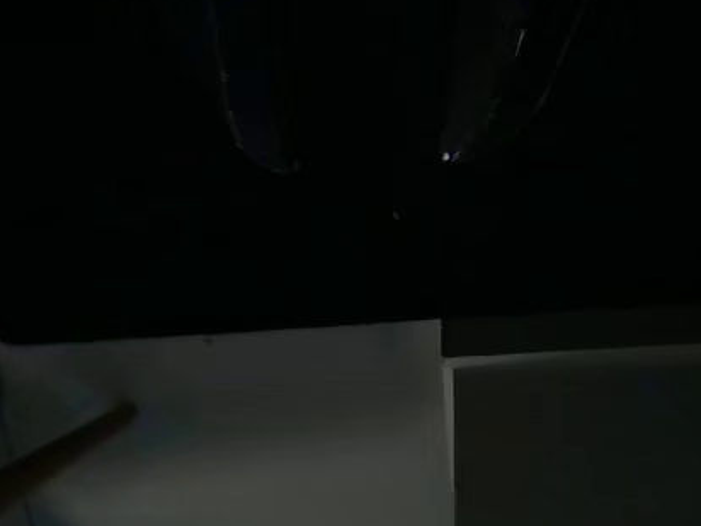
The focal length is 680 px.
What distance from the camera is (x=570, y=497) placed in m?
0.42

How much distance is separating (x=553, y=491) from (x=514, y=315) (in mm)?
260

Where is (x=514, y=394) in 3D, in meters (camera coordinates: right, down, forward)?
(0.130, 0.103, 0.548)

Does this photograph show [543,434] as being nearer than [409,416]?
Yes

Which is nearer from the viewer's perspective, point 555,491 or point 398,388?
point 555,491

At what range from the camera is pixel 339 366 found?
709 millimetres

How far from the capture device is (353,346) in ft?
2.29

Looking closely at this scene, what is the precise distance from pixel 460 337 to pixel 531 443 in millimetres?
170

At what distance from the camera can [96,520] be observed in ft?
2.69

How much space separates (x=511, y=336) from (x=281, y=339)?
0.23 metres

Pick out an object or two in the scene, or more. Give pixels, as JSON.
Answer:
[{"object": "black mat", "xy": [279, 235]}]

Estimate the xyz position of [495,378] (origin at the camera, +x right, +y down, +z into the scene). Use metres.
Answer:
(0.121, 0.095, 0.575)

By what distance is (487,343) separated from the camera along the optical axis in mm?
624

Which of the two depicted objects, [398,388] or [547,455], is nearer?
[547,455]

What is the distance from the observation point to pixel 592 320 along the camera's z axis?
646 mm

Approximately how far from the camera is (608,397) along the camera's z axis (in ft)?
1.75

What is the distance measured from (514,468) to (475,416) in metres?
0.07

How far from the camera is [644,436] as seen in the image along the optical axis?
18.80 inches
